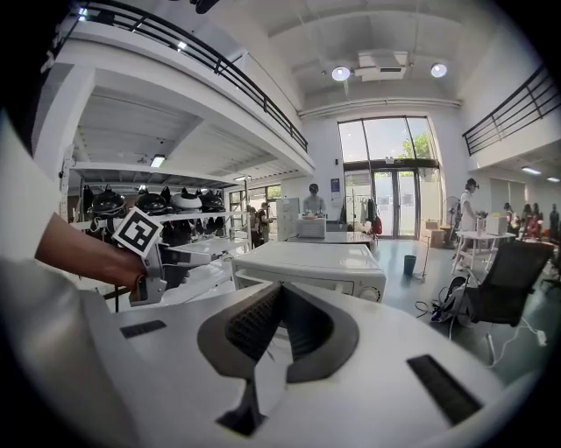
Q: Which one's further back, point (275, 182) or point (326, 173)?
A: point (275, 182)
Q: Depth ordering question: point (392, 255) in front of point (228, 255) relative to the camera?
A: no
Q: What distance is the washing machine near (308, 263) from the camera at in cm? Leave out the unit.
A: 34
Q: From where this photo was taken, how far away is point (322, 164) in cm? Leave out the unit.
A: 455
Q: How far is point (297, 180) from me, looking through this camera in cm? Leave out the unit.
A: 501
